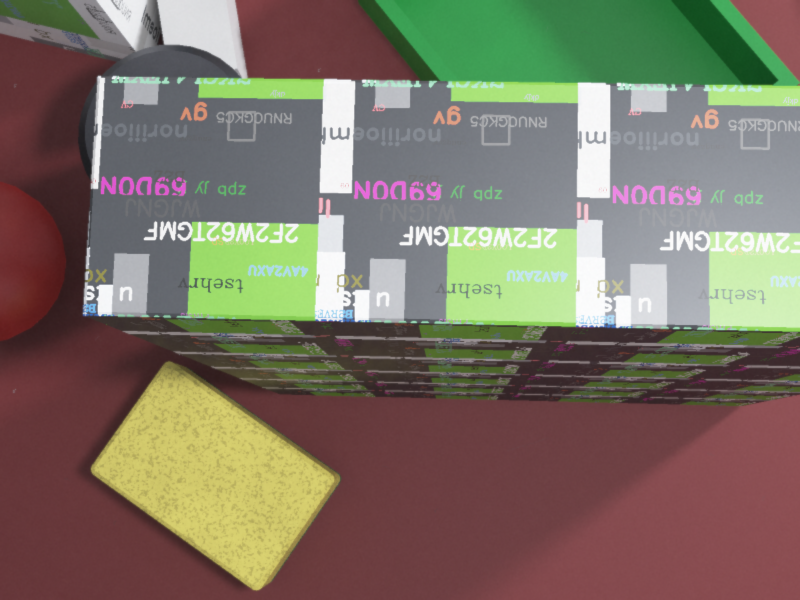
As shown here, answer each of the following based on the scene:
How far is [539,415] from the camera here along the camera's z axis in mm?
582

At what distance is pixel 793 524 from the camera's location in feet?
1.873

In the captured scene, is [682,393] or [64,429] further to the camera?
[64,429]

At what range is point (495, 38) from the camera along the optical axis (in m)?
0.604

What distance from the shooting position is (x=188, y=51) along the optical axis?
19.64 inches

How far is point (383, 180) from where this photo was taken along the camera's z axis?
0.274 meters

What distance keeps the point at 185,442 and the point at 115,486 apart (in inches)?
1.44

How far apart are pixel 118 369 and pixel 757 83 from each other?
333mm

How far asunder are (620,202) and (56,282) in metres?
0.358

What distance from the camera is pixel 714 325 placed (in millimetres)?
267

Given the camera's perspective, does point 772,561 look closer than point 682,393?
No

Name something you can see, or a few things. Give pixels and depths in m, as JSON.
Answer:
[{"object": "box", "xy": [455, 236], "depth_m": 0.272}]

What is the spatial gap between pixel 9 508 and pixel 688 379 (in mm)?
339

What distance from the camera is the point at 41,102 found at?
0.613 m

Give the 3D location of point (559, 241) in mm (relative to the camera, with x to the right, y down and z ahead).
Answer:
(35, -13, 271)

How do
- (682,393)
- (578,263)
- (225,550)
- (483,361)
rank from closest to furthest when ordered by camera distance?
1. (578,263)
2. (483,361)
3. (682,393)
4. (225,550)

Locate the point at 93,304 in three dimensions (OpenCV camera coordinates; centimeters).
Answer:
(-6.8, 0.1, 27.3)

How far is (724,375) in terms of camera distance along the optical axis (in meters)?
0.395
